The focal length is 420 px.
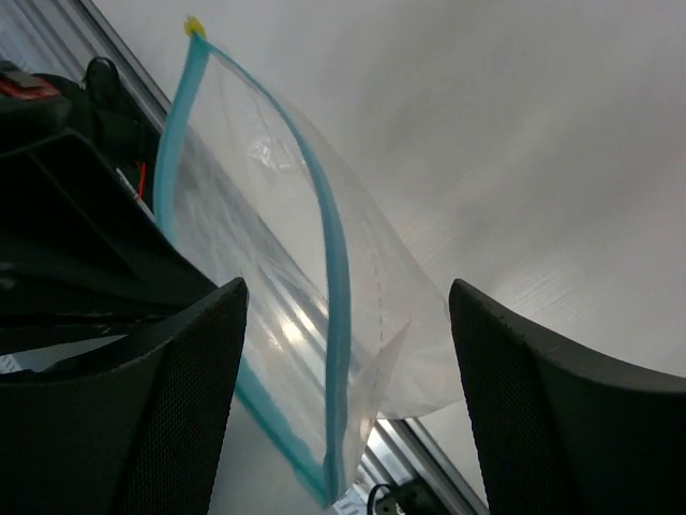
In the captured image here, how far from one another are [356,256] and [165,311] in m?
0.285

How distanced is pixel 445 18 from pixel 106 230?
351 millimetres

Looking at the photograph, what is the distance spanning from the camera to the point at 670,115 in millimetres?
326

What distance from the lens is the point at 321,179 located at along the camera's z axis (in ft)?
1.391

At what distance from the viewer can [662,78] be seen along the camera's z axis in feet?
1.063

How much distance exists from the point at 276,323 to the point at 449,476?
0.248 meters

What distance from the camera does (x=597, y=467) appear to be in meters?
0.061

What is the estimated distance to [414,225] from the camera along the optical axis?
0.409 metres

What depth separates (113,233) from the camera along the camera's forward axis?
141 mm

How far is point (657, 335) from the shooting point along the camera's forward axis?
35.1 centimetres

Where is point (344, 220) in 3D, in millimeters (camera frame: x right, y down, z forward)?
(-3, -40, 423)

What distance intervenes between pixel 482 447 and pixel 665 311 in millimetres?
332

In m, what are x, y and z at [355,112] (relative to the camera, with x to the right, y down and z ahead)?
(0.007, -0.145, 0.411)

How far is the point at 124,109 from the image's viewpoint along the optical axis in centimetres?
49.1

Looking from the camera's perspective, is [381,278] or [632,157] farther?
[381,278]

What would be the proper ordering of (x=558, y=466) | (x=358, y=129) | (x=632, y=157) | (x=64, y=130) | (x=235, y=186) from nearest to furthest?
(x=558, y=466), (x=64, y=130), (x=632, y=157), (x=358, y=129), (x=235, y=186)

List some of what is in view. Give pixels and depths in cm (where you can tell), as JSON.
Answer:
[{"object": "bag", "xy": [268, 248], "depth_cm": 46.9}, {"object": "zipper", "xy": [334, 311]}]

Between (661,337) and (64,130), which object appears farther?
(661,337)
